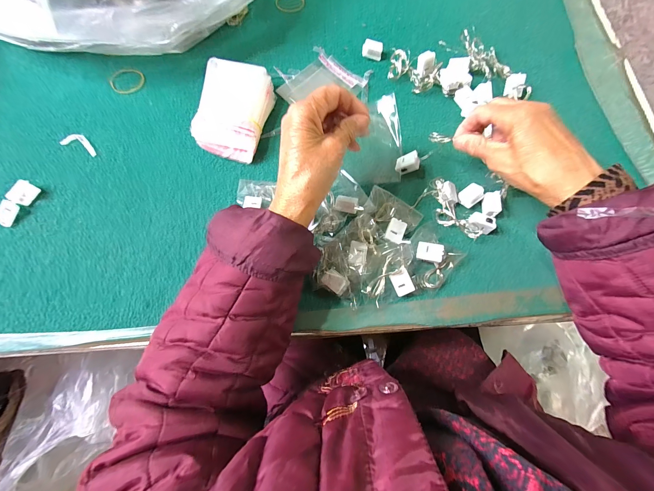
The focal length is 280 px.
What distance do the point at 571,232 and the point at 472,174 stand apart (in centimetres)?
13.9

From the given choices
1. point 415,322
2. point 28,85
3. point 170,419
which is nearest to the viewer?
point 170,419

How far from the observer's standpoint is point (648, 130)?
37.2cm

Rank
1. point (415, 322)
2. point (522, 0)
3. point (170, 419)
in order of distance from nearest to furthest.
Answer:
point (170, 419) < point (415, 322) < point (522, 0)

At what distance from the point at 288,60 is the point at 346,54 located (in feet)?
0.278

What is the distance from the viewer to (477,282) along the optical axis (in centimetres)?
31.2

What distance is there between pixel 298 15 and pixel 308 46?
6.3 cm

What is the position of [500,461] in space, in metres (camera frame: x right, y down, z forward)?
(0.090, 0.112, 0.143)

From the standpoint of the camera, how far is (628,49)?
1.124 m

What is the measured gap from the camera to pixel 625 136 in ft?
1.195

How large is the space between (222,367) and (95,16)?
15.90 inches

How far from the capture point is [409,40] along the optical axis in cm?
41.0

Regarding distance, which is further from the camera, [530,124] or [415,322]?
[415,322]

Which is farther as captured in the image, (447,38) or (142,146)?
(447,38)

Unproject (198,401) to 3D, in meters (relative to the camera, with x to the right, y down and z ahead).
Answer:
(-0.106, 0.128, 0.227)

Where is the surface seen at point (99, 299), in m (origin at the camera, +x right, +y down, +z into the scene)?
(-0.250, 0.060, 0.304)

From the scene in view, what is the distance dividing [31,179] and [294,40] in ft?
1.274

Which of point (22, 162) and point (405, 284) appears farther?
point (22, 162)

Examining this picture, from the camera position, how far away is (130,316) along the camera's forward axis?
300mm

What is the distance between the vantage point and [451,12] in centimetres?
42.8

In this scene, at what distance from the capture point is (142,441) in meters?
0.197

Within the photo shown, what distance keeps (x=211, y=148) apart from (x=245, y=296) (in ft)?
0.699

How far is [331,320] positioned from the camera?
30.1cm
